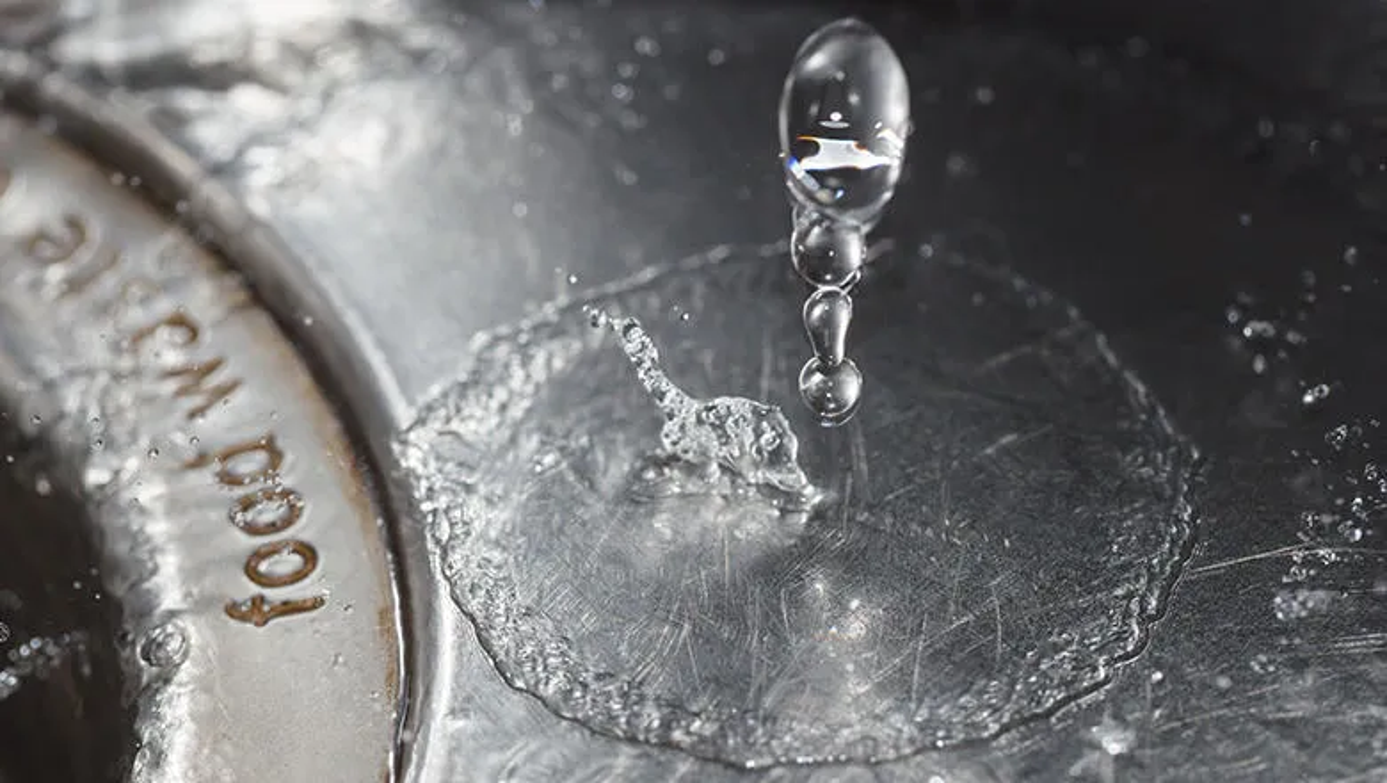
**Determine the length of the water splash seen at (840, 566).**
4.5 cm

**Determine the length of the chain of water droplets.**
2.5 cm

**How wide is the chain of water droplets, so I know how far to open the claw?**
0.7 cm

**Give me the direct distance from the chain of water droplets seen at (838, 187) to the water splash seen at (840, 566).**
2.3 cm

